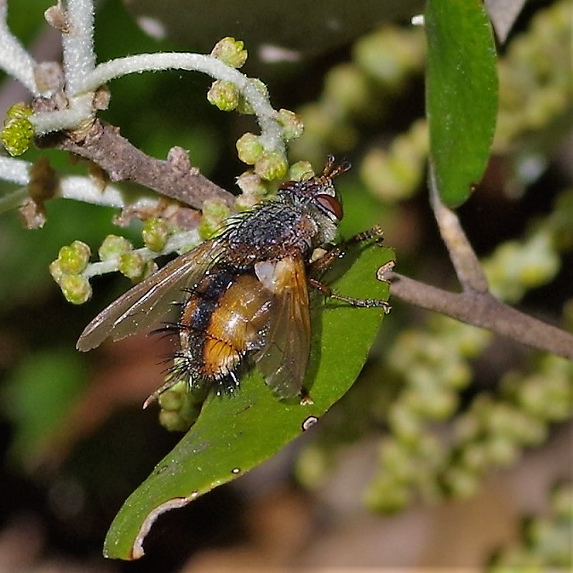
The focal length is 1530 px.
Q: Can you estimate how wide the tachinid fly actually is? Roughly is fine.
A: I'd put it at 1 cm.
